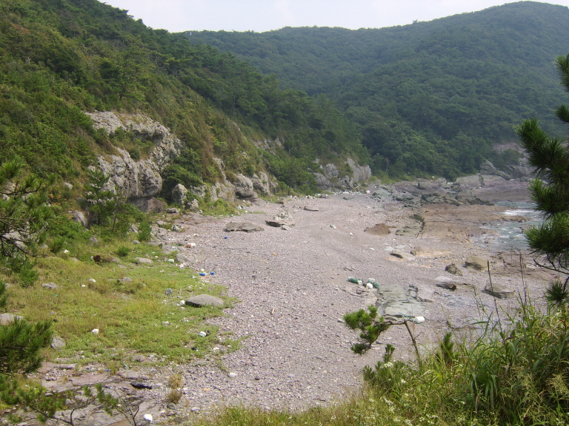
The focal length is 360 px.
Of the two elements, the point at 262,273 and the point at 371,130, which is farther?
the point at 371,130

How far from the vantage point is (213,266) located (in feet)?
45.6

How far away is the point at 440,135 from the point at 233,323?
65152 millimetres

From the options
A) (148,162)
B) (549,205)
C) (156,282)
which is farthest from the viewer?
(148,162)

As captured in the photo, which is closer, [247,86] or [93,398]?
[93,398]

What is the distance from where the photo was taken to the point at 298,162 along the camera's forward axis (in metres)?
38.2

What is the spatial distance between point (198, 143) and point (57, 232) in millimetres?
15139

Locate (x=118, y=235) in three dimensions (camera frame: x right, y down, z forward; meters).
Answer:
(-6.57, 0.89, 14.38)

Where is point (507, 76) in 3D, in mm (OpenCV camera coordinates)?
(45991, -28144, 75000)

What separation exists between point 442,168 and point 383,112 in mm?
16194

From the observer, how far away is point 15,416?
186 inches

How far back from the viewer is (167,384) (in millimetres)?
6648

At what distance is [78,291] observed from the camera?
9297 mm

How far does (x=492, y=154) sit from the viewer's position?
5994 centimetres

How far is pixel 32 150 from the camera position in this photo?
13.9m

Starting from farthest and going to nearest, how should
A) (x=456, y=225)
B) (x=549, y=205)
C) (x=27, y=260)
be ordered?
(x=456, y=225), (x=27, y=260), (x=549, y=205)

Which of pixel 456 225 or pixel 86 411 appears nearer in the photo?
pixel 86 411

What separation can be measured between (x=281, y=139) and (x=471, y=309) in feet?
112

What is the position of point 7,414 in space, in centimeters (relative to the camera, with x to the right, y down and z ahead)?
(-385, 281, 507)

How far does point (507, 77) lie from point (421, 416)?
8849 centimetres

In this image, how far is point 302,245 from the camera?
17906 mm

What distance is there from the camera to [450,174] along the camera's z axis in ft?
184

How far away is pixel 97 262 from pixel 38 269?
7.31ft
